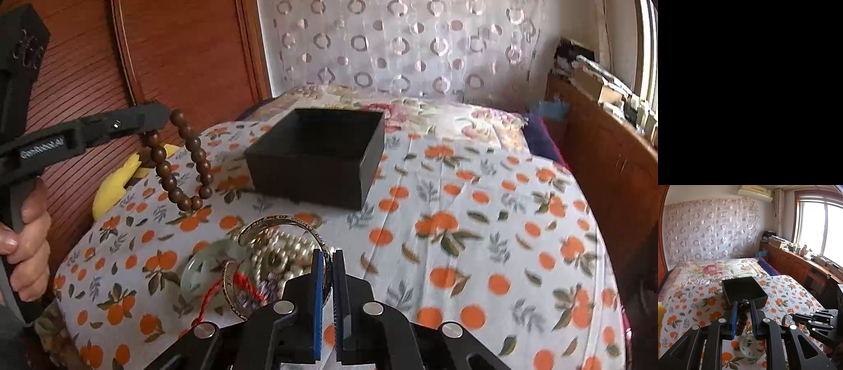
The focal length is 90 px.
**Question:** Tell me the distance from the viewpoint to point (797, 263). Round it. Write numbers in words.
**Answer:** one hundred thirty-seven centimetres

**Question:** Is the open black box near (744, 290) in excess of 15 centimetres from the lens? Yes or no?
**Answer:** yes

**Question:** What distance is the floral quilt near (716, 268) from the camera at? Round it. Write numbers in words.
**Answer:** one hundred eight centimetres

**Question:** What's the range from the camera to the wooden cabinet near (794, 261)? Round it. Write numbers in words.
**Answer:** one hundred forty-three centimetres

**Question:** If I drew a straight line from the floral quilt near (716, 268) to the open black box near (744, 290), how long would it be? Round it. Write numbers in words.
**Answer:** eighty-six centimetres

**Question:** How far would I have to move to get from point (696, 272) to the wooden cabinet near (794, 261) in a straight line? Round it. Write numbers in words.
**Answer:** one hundred fifty-five centimetres

